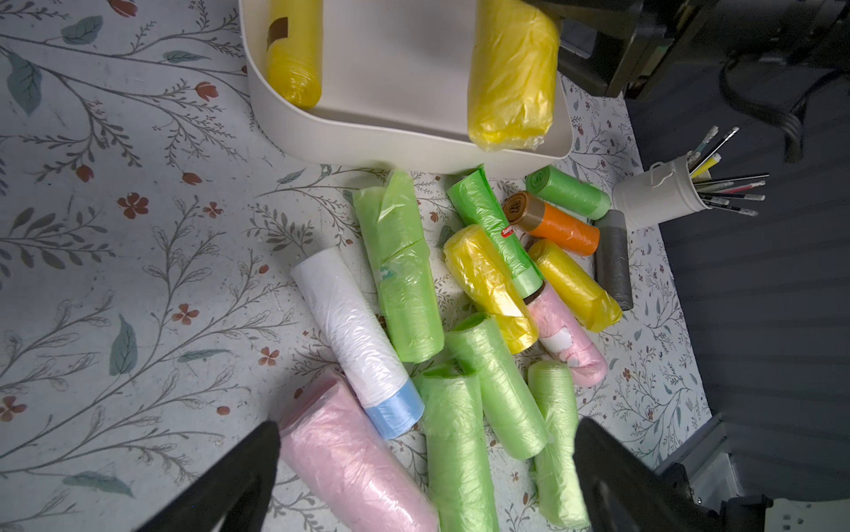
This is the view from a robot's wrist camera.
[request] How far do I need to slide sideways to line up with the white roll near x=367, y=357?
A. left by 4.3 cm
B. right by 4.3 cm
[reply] A. left by 4.3 cm
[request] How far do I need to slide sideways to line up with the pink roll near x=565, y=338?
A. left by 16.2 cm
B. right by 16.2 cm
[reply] B. right by 16.2 cm
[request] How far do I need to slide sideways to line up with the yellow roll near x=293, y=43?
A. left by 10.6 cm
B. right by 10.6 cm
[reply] A. left by 10.6 cm
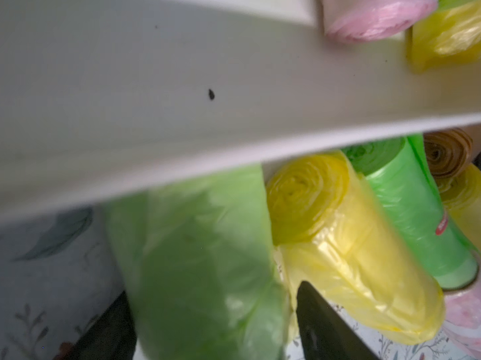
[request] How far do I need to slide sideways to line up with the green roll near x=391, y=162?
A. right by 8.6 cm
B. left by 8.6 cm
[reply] A. right by 8.6 cm
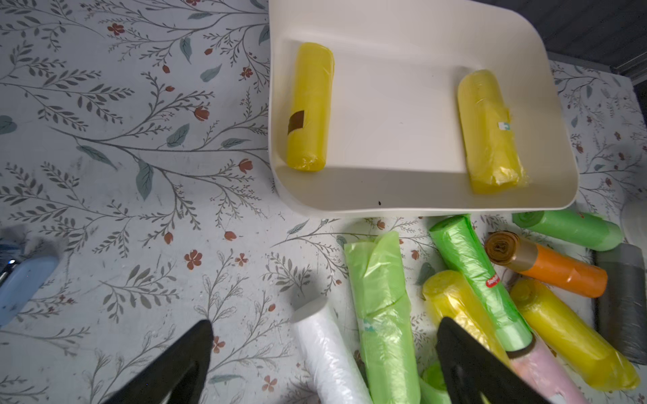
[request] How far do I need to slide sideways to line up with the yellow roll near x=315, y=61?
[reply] left by 0.8 cm
